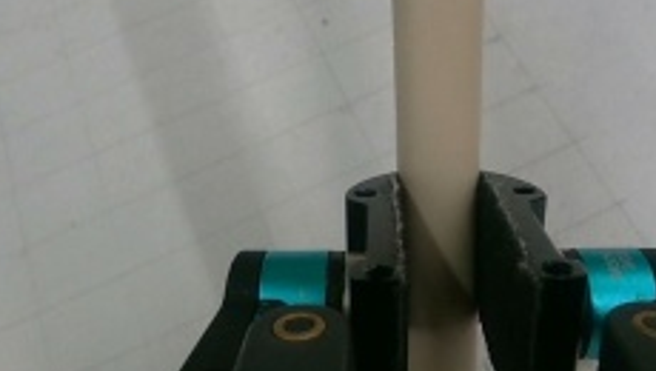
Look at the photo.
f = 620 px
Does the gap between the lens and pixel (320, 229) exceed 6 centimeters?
Yes.
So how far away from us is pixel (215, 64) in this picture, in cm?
18.5
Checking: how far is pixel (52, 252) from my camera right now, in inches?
6.6
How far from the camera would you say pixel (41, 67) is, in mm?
197
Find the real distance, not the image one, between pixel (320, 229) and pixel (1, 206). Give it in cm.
9.0
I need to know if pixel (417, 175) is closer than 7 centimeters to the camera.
No.
